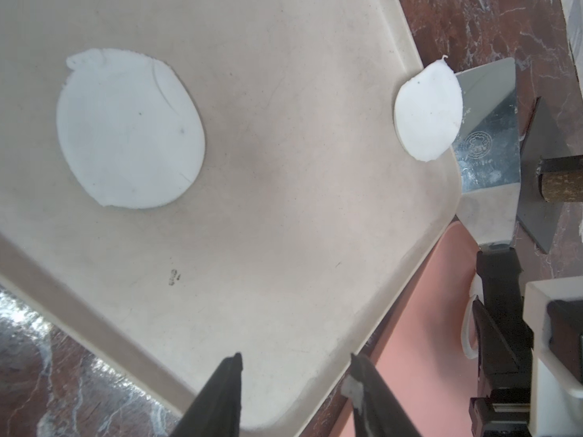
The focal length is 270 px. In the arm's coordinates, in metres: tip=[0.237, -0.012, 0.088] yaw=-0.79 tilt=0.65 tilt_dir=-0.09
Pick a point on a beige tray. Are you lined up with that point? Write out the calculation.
Beige tray: at (268, 269)
Spot straight below the gripper: (232, 303)
Offset right in the image: about 0.023 m
Offset up in the image: about 0.016 m
Image right, in the arm's axes = (cos(yaw), sin(yaw)) = (cos(-0.79), sin(-0.79)) = (0.704, -0.710)
Image up, in the arm's axes = (-sin(yaw), cos(yaw)) = (0.710, 0.704)
Move = offset right * image right + offset up * image up = 0.023 * (0.704, -0.710) + 0.016 * (0.710, 0.704) = (0.028, -0.005) m
Goal = tip + move = (0.237, -0.012) + (0.028, -0.005) = (0.265, -0.017) m
Length of the move = sqrt(0.028^2 + (-0.005)^2) = 0.028 m
Lined up (within 0.02 m)? 0.028 >= 0.02, so no
